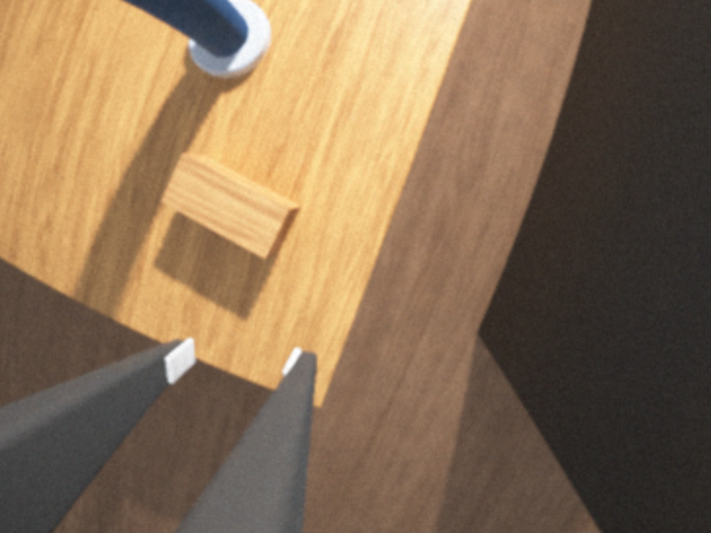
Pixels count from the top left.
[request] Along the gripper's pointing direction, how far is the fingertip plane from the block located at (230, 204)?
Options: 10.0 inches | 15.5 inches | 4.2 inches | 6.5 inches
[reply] 10.0 inches
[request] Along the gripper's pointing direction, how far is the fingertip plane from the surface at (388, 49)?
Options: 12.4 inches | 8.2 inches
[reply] 12.4 inches
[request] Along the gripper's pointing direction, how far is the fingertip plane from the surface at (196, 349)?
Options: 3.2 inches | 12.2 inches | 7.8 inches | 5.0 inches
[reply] 12.2 inches
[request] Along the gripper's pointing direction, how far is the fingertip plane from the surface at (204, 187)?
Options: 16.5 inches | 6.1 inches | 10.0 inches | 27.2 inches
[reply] 10.0 inches
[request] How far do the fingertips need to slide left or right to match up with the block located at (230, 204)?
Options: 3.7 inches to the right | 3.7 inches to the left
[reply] 3.7 inches to the left
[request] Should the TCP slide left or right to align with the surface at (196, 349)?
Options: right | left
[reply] left
